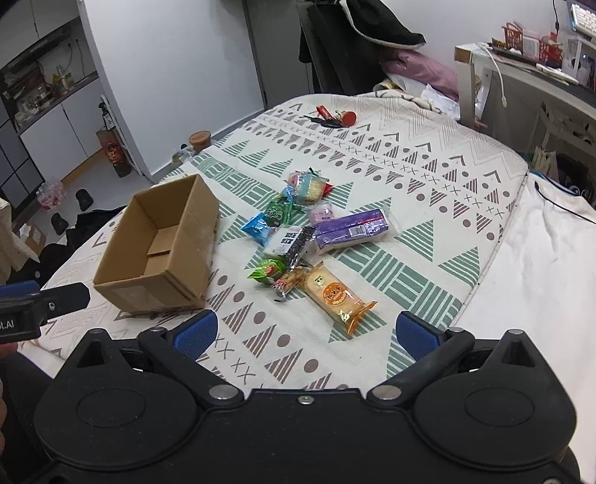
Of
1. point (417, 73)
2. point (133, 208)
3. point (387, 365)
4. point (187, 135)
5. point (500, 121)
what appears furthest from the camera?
point (187, 135)

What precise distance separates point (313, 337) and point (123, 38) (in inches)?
63.34

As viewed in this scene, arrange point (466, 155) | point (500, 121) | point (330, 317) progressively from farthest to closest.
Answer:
point (500, 121), point (466, 155), point (330, 317)

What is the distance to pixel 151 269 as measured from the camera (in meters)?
0.443

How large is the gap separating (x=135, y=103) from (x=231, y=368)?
1508 millimetres

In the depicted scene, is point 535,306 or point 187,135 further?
point 187,135

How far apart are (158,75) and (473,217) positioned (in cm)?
160.4

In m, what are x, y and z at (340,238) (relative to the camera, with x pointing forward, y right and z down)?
(0.383, 0.048, -0.008)

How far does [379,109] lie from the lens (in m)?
0.669

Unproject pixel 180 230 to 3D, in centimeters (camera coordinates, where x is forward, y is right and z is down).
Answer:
(33.9, -16.5, -1.9)

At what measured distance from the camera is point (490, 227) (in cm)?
38.8

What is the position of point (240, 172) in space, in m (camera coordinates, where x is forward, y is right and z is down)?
(0.599, -0.147, -0.163)

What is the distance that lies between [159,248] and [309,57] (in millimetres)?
938

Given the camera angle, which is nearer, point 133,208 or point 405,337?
point 405,337

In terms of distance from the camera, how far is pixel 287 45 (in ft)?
4.300

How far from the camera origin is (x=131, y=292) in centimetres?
31.9

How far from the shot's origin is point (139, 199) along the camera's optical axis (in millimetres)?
449

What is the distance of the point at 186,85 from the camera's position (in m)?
1.324

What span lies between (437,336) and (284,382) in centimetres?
23.8

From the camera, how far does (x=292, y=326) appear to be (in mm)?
330

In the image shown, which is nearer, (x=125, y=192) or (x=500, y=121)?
(x=500, y=121)

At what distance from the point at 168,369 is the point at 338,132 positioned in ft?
2.192

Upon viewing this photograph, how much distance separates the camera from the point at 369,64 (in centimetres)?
84.4
